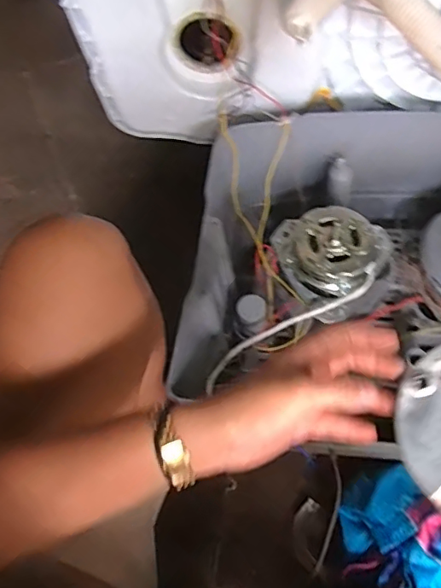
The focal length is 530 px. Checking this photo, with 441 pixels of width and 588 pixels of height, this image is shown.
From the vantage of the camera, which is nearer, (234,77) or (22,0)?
(234,77)

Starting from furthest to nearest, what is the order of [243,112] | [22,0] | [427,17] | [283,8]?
[22,0], [243,112], [283,8], [427,17]

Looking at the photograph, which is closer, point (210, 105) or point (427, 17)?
point (427, 17)

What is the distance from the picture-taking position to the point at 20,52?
131.3 cm

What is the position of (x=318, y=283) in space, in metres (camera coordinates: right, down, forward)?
(0.138, -0.015, 0.713)

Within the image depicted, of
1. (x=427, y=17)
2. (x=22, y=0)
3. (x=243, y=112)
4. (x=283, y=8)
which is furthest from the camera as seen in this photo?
(x=22, y=0)

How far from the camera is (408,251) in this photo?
84.1cm

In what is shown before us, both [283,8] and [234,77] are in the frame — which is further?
[234,77]

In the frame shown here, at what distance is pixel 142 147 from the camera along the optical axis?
1.164 meters

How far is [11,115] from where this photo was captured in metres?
1.236

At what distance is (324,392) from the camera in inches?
13.53

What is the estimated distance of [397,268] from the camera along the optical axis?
2.714 ft

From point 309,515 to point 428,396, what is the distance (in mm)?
463

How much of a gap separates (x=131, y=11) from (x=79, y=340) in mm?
479

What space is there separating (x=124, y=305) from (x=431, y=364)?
0.254m

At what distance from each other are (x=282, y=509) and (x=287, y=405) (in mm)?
505

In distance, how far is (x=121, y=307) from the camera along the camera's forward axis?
1.516 feet

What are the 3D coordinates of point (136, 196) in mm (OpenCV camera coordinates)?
(-174, -215, 1189)

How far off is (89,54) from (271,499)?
2.253 feet

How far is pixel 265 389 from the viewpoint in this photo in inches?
13.71

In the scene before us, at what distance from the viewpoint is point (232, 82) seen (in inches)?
30.86

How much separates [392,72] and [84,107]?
74.3 cm

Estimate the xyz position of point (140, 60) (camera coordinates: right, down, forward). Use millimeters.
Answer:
(-108, -334, 761)
